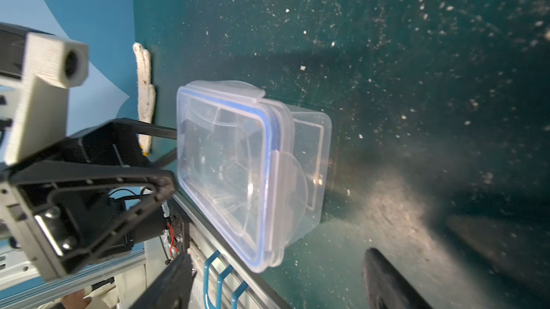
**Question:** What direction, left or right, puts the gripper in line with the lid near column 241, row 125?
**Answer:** Looks like left.

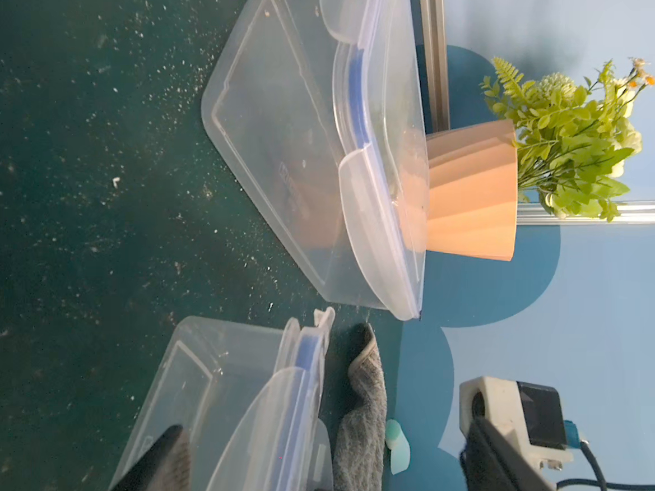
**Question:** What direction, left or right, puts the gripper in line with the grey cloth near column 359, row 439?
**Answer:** Looks like right.

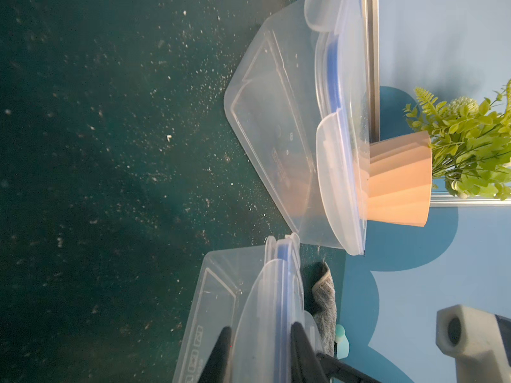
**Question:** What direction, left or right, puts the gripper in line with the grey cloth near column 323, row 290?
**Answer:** Looks like right.

